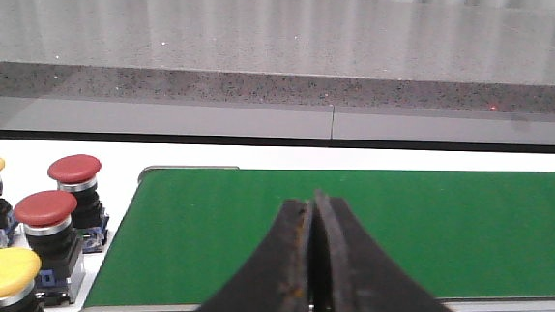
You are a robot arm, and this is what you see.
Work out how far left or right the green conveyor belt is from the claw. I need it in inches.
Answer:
4.7 to the right
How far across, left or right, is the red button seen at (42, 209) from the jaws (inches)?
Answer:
7.0 to the left
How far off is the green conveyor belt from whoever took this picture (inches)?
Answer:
13.3
